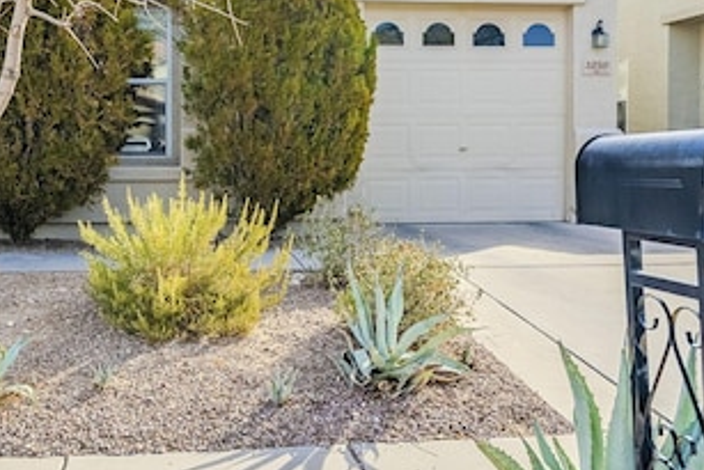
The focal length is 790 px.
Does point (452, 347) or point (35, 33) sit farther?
point (35, 33)

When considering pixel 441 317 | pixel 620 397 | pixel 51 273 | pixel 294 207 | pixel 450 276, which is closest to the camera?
pixel 620 397

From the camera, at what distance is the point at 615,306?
21.3 feet

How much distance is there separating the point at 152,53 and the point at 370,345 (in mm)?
4785

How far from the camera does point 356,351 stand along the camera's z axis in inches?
174

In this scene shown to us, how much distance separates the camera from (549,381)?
4.83 meters

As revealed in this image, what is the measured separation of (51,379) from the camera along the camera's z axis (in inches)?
168

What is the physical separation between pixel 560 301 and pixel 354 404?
2892 millimetres

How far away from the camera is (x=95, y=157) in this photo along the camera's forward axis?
7502mm

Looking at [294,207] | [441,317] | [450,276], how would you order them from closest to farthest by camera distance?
[441,317]
[450,276]
[294,207]

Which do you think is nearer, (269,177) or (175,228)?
(175,228)

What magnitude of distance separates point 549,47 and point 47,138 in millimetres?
6572

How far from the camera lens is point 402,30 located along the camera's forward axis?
10022 mm

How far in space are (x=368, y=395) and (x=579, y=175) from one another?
2.18 m

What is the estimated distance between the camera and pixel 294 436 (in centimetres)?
390

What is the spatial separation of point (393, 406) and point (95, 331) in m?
2.04

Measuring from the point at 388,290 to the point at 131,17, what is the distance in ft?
13.7

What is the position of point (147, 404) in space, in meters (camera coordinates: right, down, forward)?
(-1.05, 0.87, 4.06)

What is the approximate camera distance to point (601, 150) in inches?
94.9

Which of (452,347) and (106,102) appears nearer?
(452,347)

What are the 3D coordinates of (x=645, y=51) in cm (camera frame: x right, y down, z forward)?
(553, -355, 1567)

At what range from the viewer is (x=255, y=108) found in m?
7.68

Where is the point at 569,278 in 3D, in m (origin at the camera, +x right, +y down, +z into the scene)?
(1.88, 0.35, 7.40)
